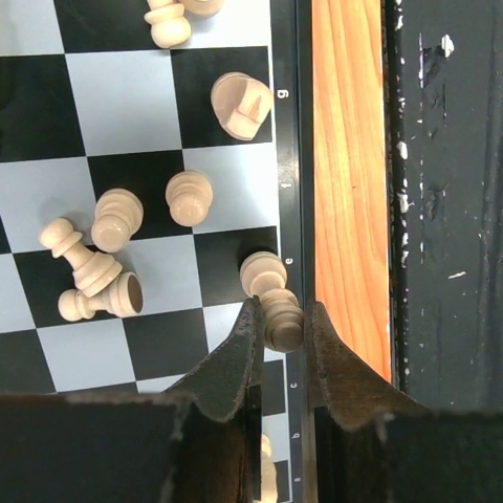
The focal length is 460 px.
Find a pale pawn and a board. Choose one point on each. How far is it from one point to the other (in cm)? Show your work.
Pale pawn: pixel (95, 266), depth ≈ 15.3 cm
Board: pixel (95, 123), depth ≈ 14.7 cm
Gap across the image ≈ 4.7 cm
Depth gap = 15.3 − 14.7 = 0.6 cm
Distance = √(gap across the image² + depth gap²) = √(4.7² + 0.6²) = 4.7 cm
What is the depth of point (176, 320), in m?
0.18
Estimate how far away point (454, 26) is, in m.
0.17
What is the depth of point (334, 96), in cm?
17.6
